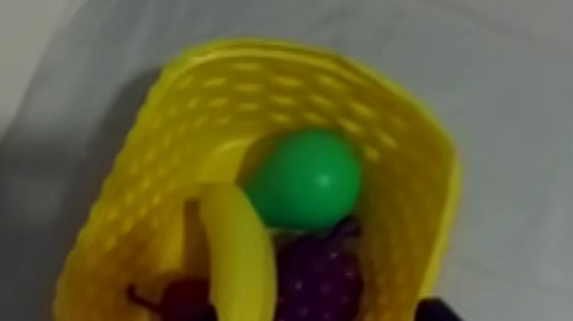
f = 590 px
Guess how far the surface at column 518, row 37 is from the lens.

482 millimetres

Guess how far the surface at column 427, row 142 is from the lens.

346 millimetres

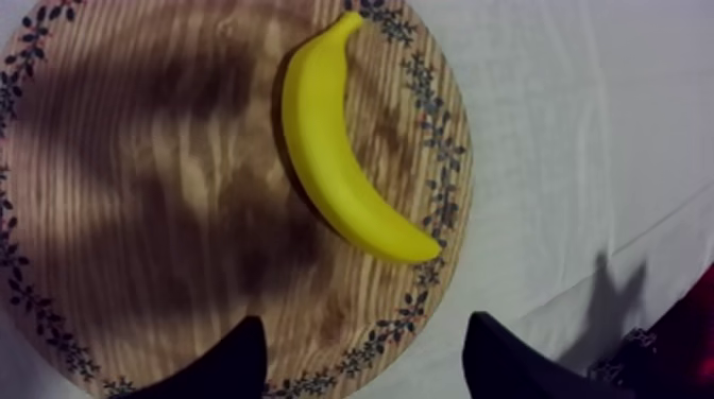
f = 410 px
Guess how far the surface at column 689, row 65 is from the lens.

365 millimetres

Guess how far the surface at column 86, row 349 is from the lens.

214 millimetres

